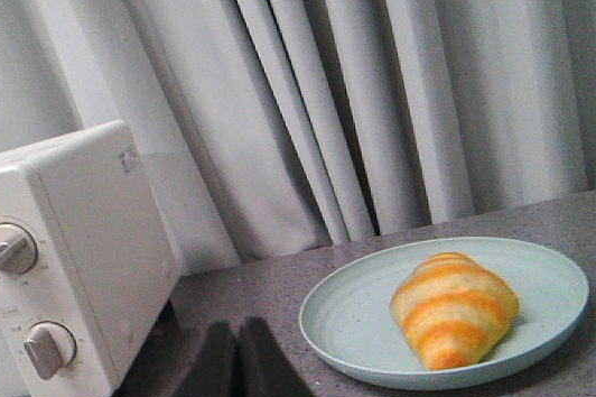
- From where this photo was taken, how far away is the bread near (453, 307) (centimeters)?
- 36.0 centimeters
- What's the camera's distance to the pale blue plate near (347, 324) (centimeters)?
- 45.5 centimeters
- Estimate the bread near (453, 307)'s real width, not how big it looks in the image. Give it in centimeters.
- 7.3 centimeters
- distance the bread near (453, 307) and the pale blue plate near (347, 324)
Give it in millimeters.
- 112 millimeters
